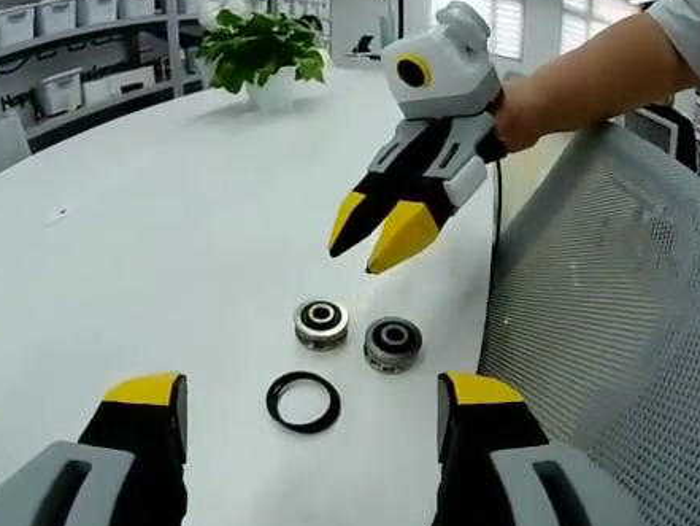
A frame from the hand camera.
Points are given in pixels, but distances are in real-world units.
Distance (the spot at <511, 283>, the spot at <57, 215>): 65.1 centimetres.
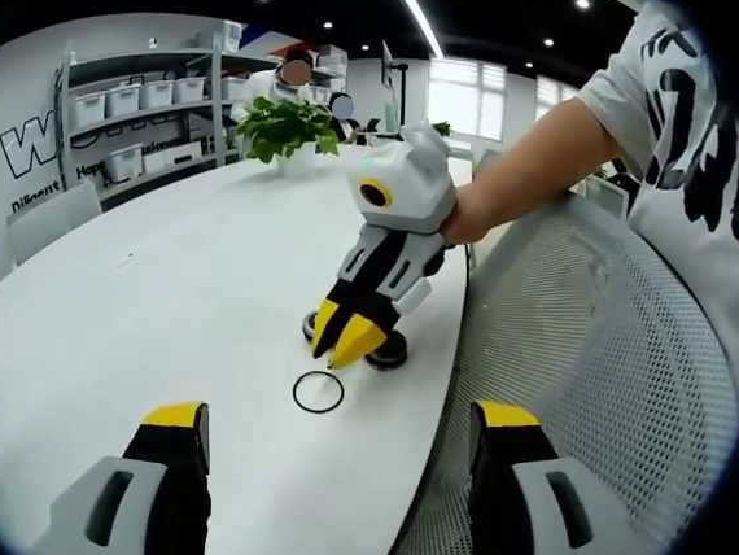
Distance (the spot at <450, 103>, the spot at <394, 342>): 552.5 centimetres.
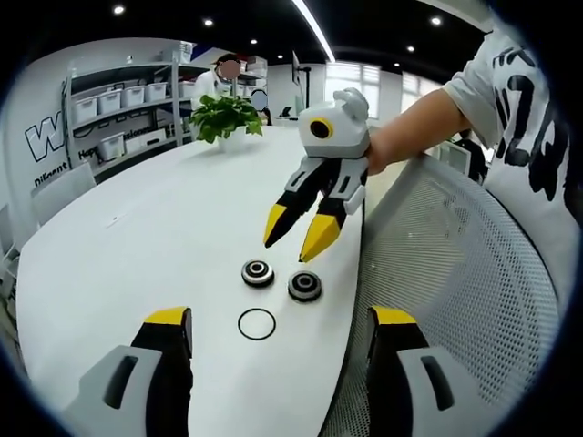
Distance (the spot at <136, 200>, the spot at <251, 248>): 46.1 centimetres.
